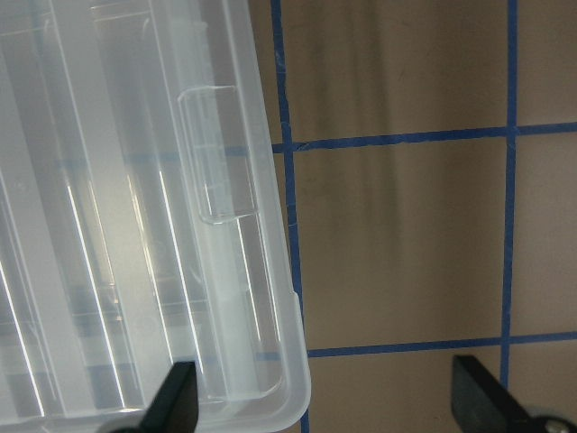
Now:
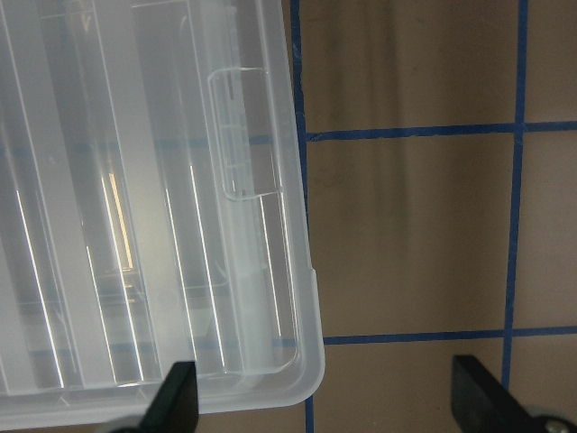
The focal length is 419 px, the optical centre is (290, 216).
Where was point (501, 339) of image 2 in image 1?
[499, 347]
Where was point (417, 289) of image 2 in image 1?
[411, 298]
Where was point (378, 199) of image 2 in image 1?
[368, 208]
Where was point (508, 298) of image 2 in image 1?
[504, 305]
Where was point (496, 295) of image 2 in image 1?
[492, 303]
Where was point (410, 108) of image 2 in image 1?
[398, 114]
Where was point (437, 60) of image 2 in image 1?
[425, 64]
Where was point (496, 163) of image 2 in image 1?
[488, 168]
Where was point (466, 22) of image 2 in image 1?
[454, 23]
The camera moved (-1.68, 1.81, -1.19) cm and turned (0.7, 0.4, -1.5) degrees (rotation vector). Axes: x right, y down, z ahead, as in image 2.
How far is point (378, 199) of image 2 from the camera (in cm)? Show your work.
In image 1: (368, 208)
Lens distortion: small
Without the rotation = (368, 208) rotated by (-0.7, -0.4, 1.5) degrees = (365, 215)
Parallax in y = 215 − 199 = 16 px
Pixels from centre = 215 − 216 = -1 px
Depth = (focal length × move down − pixels from centre × move ahead) / parallax = (419 × 1.81 − (-1) × (-1.19)) / 16 = (758.39 − 1.19) / 16 = 757.2 / 16 = 47.3 cm
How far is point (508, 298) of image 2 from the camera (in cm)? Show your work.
In image 1: (504, 305)
Lens distortion: small
Without the rotation = (504, 305) rotated by (-0.7, -0.4, 1.5) degrees = (498, 316)
Parallax in y = 316 − 298 = 18 px
Pixels from centre = 316 − 216 = 100 px
Depth = (focal length × move down − pixels from centre × move ahead) / parallax = (419 × 1.81 − 100 × (-1.19)) / 18 = (758.39 − (-119)) / 18 = 877.39 / 18 = 48.7 cm
